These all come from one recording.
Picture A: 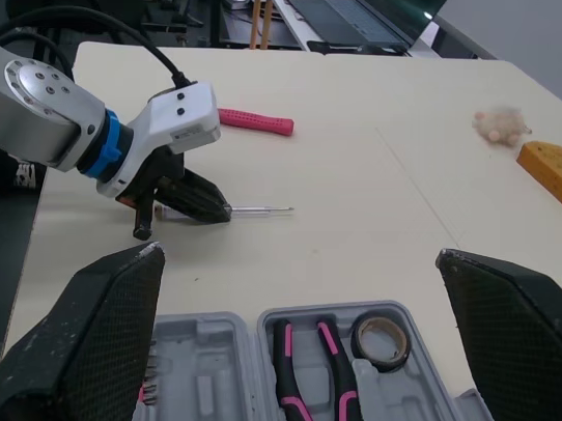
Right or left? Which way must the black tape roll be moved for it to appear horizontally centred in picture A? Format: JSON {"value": "left"}
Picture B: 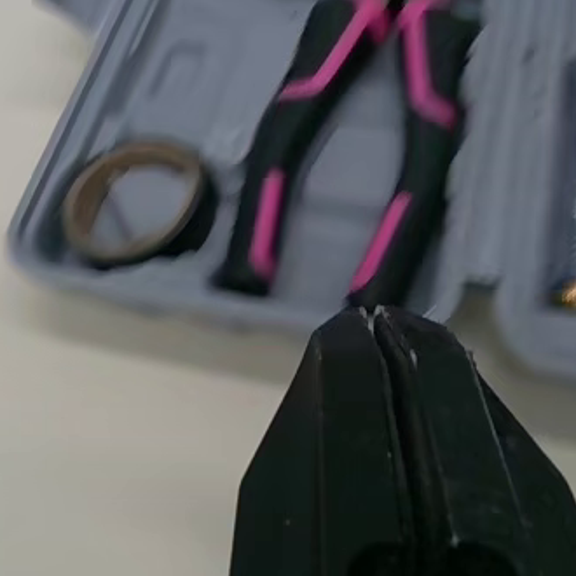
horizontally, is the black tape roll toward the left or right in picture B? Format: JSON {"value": "left"}
